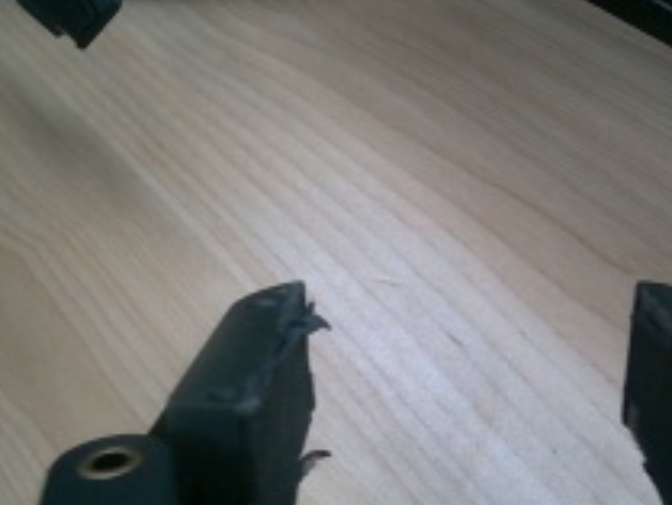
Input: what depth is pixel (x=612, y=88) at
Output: 22 cm
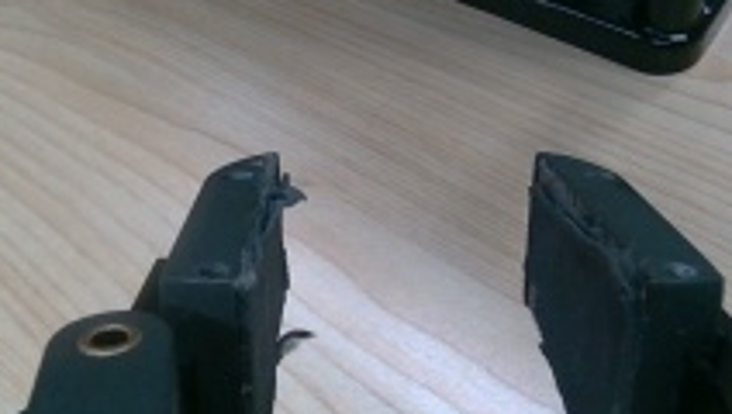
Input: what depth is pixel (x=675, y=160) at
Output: 20 cm
